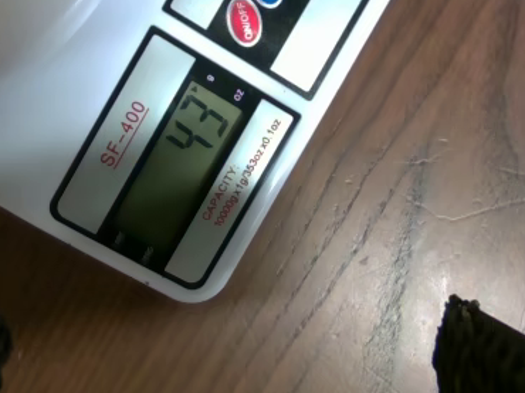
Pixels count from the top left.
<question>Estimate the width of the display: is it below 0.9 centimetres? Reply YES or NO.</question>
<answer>NO</answer>
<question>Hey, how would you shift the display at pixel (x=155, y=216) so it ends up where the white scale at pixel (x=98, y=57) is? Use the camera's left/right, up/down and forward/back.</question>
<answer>left 1.7 centimetres, up 5.0 centimetres, back 0.6 centimetres</answer>
